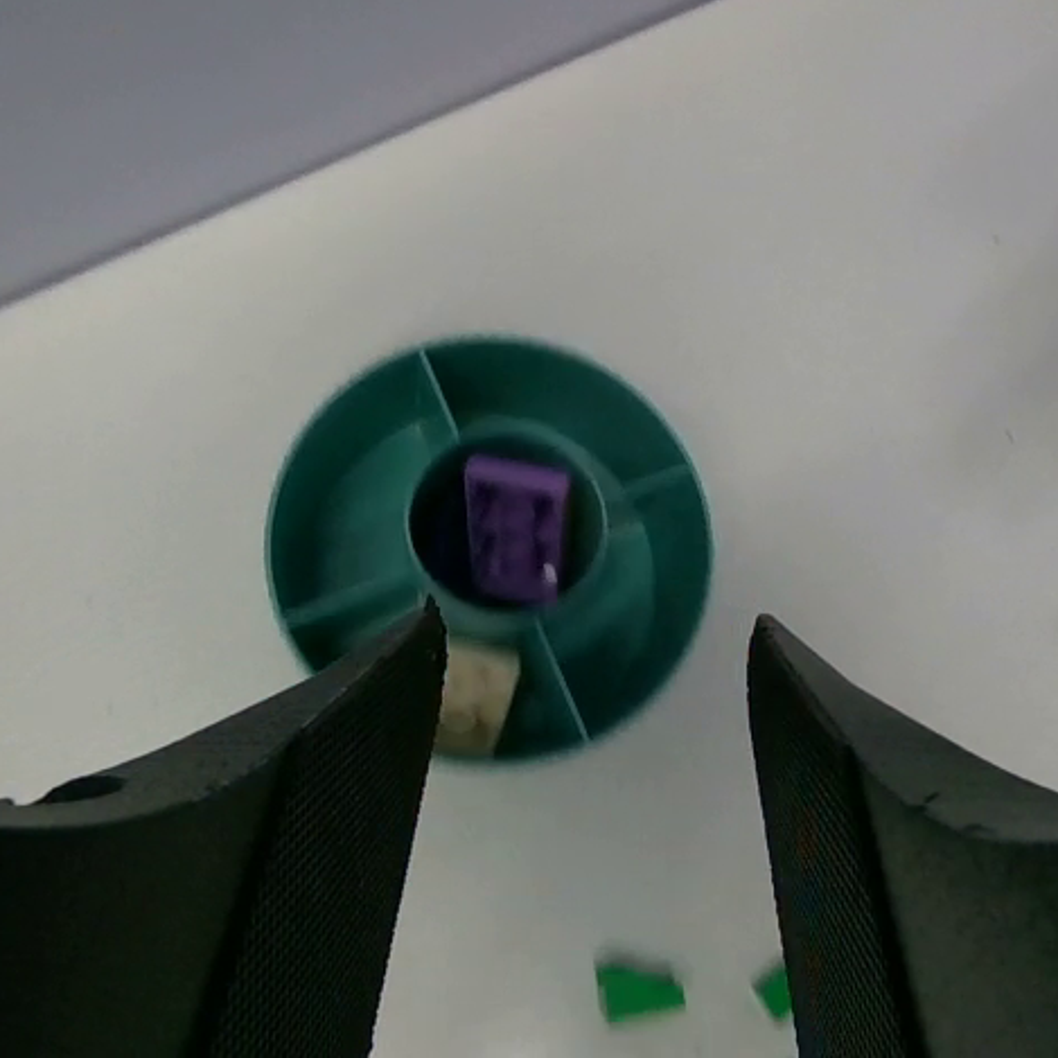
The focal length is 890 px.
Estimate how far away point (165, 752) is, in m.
0.088
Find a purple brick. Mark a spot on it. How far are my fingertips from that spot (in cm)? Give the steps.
Where the fingertips would meet: at (590, 627), depth ≈ 14.9 cm
Purple brick: at (517, 499), depth ≈ 26.9 cm
Forward = object depth - fingertip depth = 26.9 - 14.9 = 12.0 cm
Right of the fingertips ≈ -2.7 cm
Down from the fingertips ≈ -2.5 cm
Straight-line distance = sqrt(forward^2 + right^2 + down^2) = sqrt(12.0^2 + (-2.7)^2 + (-2.5)^2) = 12.6 cm
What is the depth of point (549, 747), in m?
0.280
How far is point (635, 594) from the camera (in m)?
0.357
